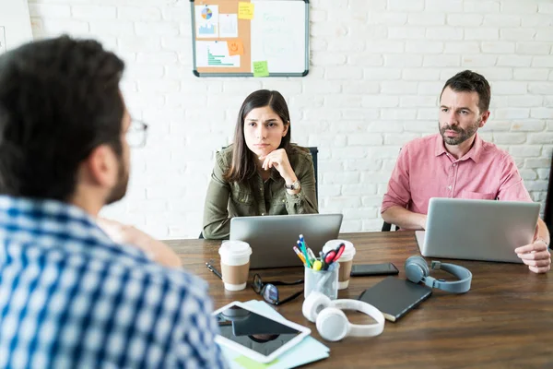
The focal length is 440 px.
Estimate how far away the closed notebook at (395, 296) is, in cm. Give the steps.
Edges: (359, 299), (431, 290)
Real span parallel to the image plane ≈ 18.2 cm
Apparent span = √((431 − 359)² + (299 − 290)²) = 73 px
Distance = focal length × real span ÷ apparent span = 440 × 18.2 ÷ 73 = 109.7 cm
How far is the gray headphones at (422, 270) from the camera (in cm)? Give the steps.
Edges: (404, 267), (471, 283)
Real span parallel to the image plane ≈ 18.1 cm
Apparent span = √((471 − 404)² + (283 − 267)²) = 69 px
Distance = focal length × real span ÷ apparent span = 440 × 18.1 ÷ 69 = 115.4 cm
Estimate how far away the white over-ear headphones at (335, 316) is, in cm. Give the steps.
Edges: (302, 312), (384, 328)
Real span parallel to the image plane ≈ 17.6 cm
Apparent span = √((384 − 302)² + (328 − 312)²) = 84 px
Distance = focal length × real span ÷ apparent span = 440 × 17.6 ÷ 84 = 92.2 cm
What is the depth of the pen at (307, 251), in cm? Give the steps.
Edges: (299, 235), (312, 265)
Real span parallel to the image plane ≈ 7.9 cm
Apparent span = √((312 − 299)² + (265 − 235)²) = 33 px
Distance = focal length × real span ÷ apparent span = 440 × 7.9 ÷ 33 = 105.3 cm
